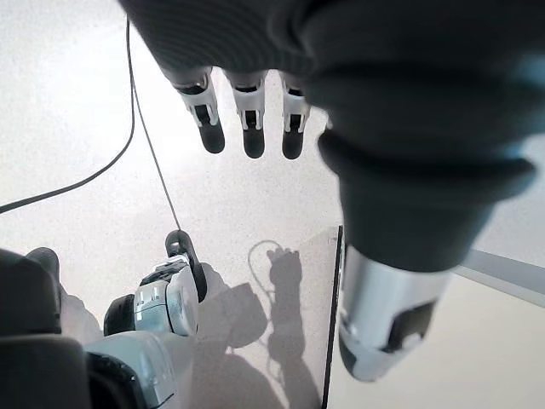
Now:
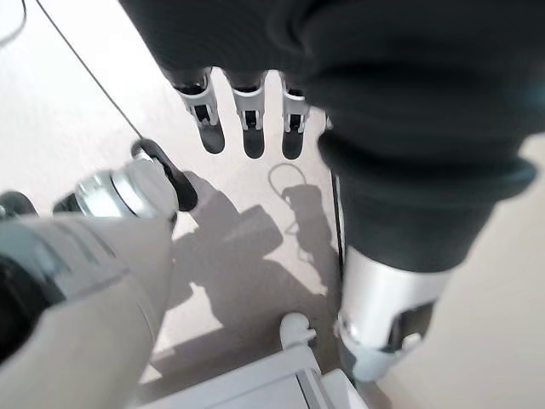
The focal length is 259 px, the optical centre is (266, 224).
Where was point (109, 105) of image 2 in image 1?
[163, 198]
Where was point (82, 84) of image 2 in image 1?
[148, 179]
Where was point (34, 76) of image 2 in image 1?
[112, 164]
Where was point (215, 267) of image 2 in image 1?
[199, 365]
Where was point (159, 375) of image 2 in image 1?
out of view
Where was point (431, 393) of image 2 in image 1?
out of view
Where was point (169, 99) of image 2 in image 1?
[213, 206]
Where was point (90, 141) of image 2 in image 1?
[134, 221]
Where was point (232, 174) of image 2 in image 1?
[244, 276]
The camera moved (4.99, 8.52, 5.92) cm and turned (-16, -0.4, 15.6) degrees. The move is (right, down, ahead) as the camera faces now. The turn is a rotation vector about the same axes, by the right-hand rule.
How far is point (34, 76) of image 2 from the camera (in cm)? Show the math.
In image 1: (112, 164)
Lens distortion: too large to triangulate
Depth by eye ≈ 53.2 cm
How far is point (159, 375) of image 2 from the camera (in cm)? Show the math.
In image 1: out of view, so can't triangulate
Depth by eye ≈ 80.6 cm
